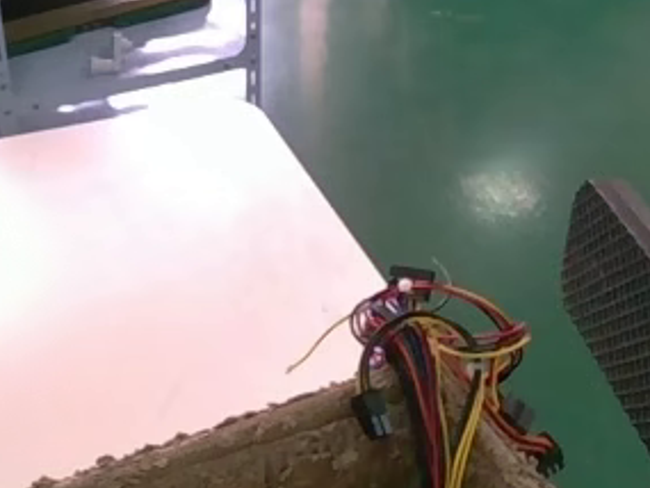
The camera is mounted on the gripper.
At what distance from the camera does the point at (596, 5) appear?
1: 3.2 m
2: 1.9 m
1
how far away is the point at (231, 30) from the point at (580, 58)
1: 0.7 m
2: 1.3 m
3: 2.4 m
2
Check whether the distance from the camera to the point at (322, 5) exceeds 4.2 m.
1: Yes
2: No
2
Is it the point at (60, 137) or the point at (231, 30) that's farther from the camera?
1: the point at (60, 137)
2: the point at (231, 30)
2
